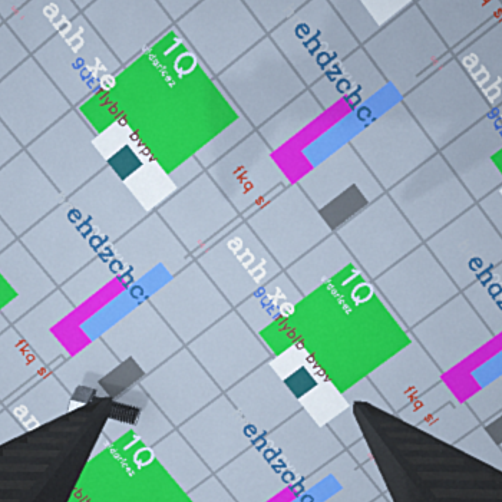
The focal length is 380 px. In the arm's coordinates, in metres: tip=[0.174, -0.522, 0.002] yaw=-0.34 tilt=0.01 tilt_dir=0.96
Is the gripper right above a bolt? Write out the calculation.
Bolt: at (118, 412)
Going straight down, the gripper lands at: (232, 317)
Error right in the picture ≈ -0.061 m
Error up in the picture ≈ -0.051 m
Picture right, in the arm's axes = (cos(yaw), sin(yaw)) = (cos(-0.34), sin(-0.34)) = (0.943, -0.333)
Picture up, in the arm's axes = (-sin(yaw), cos(yaw)) = (0.333, 0.943)
Move = error right × picture right + error up × picture up = -0.061 × (0.943, -0.333) + (-0.051) × (0.333, 0.943) = (-0.075, -0.028) m
New position = tip + move = (0.174, -0.522) + (-0.075, -0.028) = (0.099, -0.550) m
Distance to move = √((-0.075)² + (-0.028)²) = 0.080 m
Lined up (within 0.02 m)? 0.080 ≥ 0.02, so no
